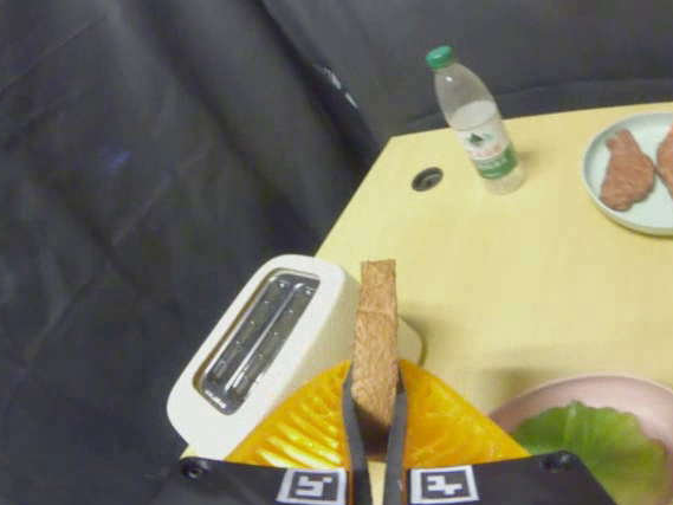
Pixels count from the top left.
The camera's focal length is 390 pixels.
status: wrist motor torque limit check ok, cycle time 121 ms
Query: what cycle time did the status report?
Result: The reported cycle time is 121 ms.
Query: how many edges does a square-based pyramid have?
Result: 8 edges
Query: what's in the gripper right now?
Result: It's holding a brown slice of bread edge-on.
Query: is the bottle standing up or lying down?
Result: The bottle is standing upright.
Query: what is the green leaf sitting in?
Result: a pink dish
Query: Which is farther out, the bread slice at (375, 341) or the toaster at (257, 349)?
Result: The toaster
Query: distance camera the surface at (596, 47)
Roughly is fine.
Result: 42 centimeters
